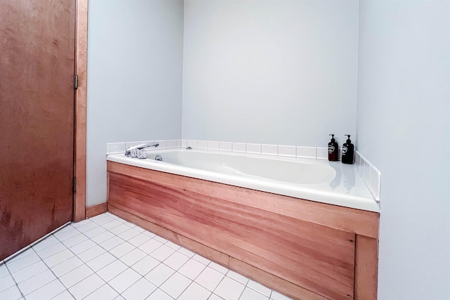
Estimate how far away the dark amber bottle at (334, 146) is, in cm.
145.8
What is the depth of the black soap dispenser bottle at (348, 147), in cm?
138.0
